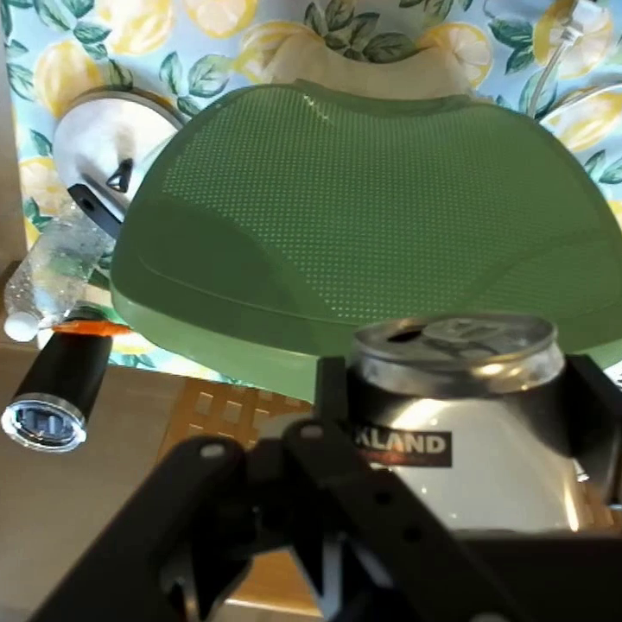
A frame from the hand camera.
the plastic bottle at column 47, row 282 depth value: 650 mm
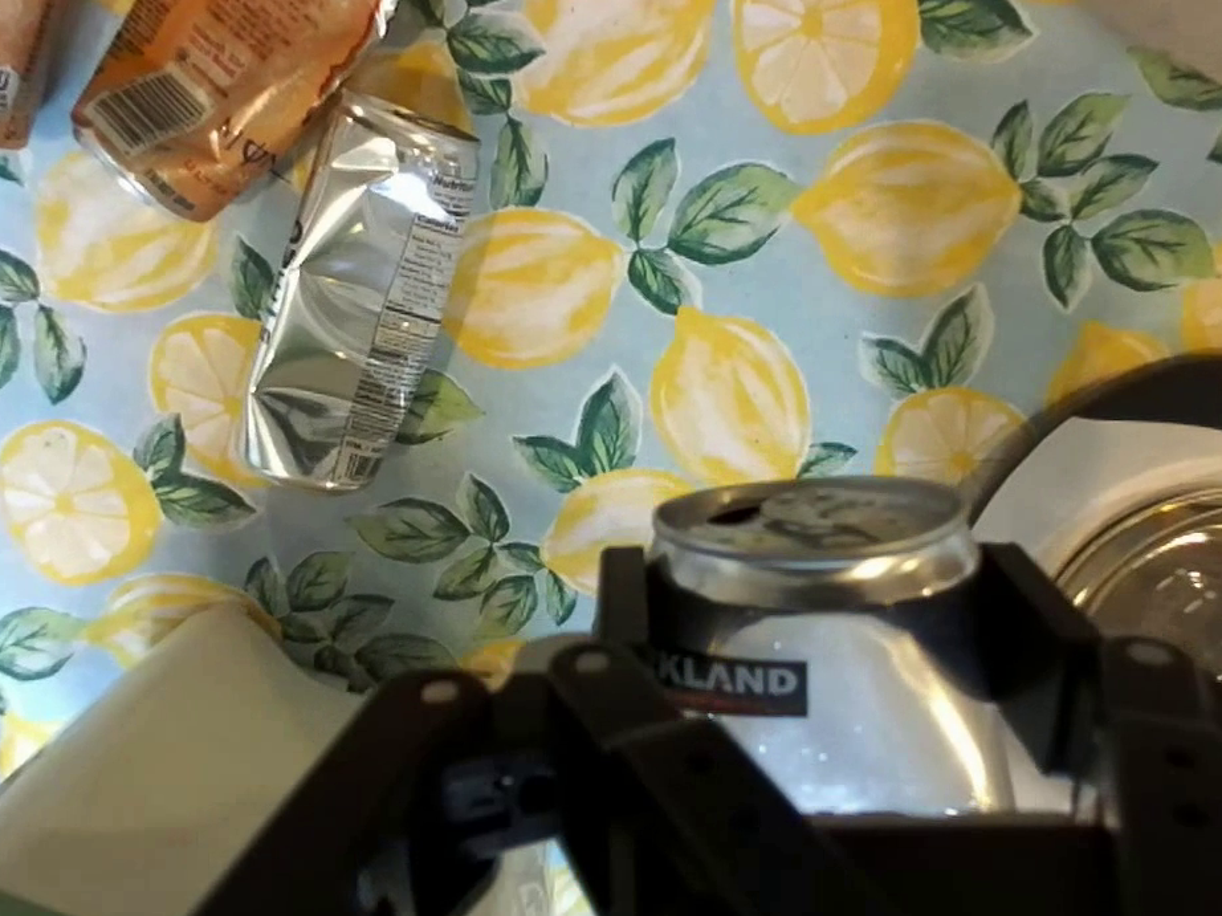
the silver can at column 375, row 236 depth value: 365 mm
